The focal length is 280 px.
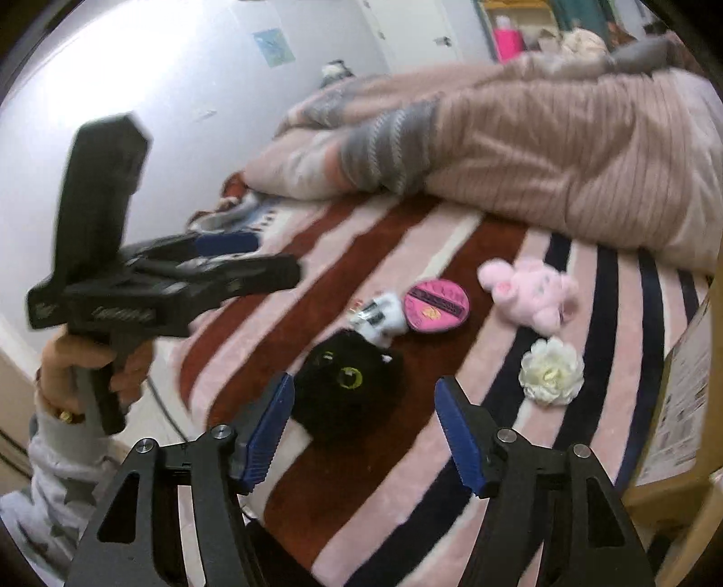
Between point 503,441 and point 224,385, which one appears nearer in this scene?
point 503,441

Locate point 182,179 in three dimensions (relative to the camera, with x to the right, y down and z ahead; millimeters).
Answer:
(-1284, -928, 1551)

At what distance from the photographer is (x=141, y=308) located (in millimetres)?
89

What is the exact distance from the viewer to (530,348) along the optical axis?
0.710ft

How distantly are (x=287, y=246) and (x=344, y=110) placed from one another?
0.997 feet

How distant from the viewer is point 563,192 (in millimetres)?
255

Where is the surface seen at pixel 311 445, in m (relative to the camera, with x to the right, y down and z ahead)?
(-0.044, 0.123, 0.225)

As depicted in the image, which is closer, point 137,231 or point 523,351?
point 523,351

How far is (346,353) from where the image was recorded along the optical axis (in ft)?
0.752

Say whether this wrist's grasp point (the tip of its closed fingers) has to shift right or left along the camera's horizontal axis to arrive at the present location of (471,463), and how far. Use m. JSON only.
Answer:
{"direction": "right", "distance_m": 0.032}

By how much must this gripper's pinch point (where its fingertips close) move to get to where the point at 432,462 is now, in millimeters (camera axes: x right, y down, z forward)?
(54, 82, 56)

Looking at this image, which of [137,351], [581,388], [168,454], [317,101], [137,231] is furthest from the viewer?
[137,231]

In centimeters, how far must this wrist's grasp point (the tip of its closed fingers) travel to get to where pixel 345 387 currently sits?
8.5

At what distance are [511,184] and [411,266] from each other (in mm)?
176

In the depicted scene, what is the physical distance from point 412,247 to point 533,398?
24.3 centimetres

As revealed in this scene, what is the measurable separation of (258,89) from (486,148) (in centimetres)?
230.8

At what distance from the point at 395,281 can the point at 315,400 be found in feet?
0.578

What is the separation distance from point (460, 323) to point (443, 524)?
0.173m

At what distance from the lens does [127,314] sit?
8.8 centimetres

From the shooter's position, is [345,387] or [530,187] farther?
[530,187]

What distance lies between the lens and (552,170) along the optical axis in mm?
254

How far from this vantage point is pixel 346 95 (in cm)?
46.8

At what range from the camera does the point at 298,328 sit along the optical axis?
33.2 centimetres

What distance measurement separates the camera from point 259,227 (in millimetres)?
594

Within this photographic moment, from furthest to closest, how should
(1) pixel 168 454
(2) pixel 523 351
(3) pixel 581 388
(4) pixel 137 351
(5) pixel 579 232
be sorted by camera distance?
(5) pixel 579 232 → (2) pixel 523 351 → (3) pixel 581 388 → (4) pixel 137 351 → (1) pixel 168 454

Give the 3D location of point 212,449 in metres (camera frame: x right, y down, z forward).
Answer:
(-0.043, 0.042, 0.066)

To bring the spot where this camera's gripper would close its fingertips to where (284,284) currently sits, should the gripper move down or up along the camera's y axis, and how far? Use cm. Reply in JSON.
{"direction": "up", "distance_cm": 4.9}
